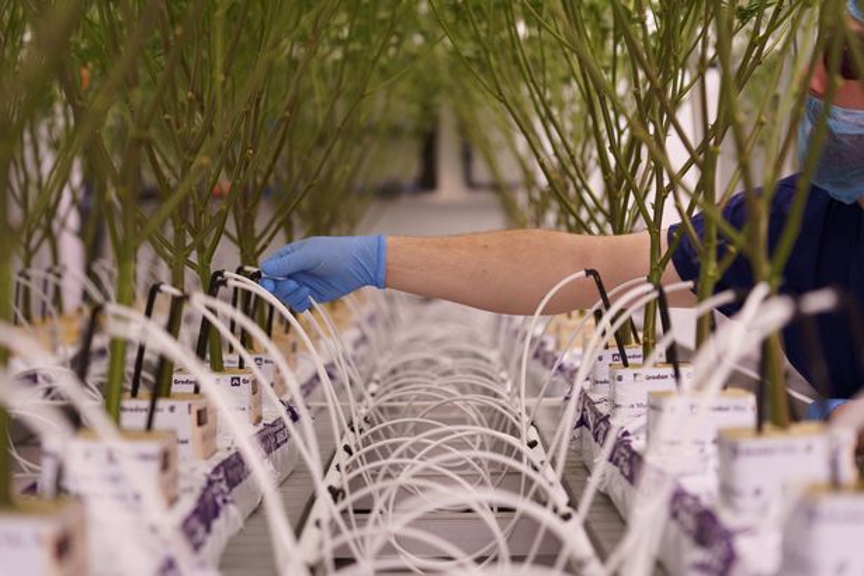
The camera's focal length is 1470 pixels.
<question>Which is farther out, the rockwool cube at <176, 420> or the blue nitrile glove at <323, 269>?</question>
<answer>The blue nitrile glove.</answer>
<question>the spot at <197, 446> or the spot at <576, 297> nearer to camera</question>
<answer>The spot at <197, 446>.</answer>
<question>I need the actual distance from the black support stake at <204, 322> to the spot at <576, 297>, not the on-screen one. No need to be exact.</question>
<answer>2 ft.</answer>
